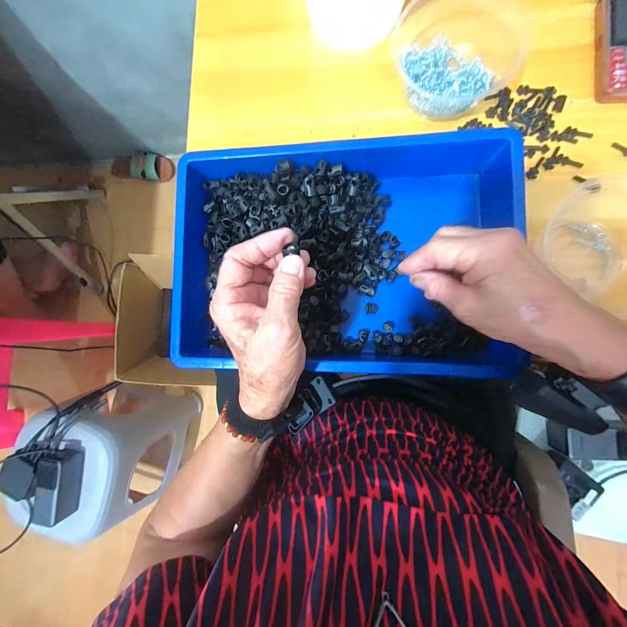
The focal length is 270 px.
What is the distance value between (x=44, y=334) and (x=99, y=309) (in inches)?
10.00

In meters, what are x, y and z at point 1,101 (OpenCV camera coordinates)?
(-0.777, -0.527, 0.677)

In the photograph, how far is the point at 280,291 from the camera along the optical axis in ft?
0.667

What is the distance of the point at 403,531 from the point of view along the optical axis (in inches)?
8.91

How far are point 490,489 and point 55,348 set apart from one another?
3.714 feet

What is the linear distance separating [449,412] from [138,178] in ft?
3.762

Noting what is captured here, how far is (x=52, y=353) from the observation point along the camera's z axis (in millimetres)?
833

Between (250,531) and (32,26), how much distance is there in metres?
0.961

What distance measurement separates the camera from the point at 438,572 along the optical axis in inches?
7.89

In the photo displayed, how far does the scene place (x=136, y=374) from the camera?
2.237 ft

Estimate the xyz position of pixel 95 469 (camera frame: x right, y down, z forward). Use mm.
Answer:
(-486, 349, 608)

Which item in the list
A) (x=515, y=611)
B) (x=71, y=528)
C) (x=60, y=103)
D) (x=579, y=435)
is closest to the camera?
(x=515, y=611)

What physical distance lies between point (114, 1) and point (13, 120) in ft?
1.653

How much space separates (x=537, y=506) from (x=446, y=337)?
0.221m

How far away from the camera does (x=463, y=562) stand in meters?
0.201

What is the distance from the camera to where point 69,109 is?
78.2 centimetres

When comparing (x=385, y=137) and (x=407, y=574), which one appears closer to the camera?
(x=407, y=574)

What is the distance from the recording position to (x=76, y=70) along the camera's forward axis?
63.0 cm

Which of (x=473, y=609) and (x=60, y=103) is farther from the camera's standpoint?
(x=60, y=103)

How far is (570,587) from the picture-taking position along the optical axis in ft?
0.667

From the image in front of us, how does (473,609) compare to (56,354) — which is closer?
(473,609)

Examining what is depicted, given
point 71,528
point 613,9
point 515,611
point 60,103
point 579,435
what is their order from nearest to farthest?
point 515,611, point 613,9, point 579,435, point 71,528, point 60,103

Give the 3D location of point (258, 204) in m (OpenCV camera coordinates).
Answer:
(-0.064, -0.127, 0.316)
